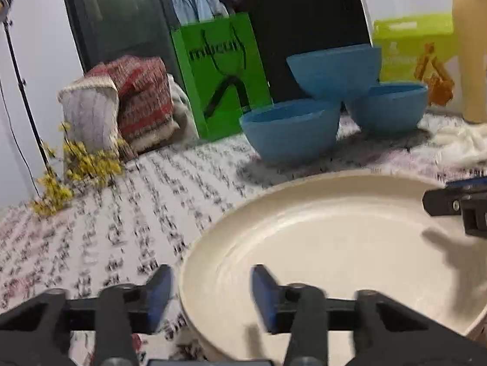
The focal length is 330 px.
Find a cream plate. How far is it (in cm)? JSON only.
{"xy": [344, 232], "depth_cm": 23.0}
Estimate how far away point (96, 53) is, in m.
1.955
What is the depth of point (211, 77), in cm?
69.9
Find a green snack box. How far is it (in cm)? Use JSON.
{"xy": [418, 46], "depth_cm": 50.8}
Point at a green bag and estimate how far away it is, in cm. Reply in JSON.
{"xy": [226, 82], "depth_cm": 71.2}
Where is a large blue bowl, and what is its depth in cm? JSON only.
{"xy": [293, 130], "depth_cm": 40.2}
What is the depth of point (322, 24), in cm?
63.9
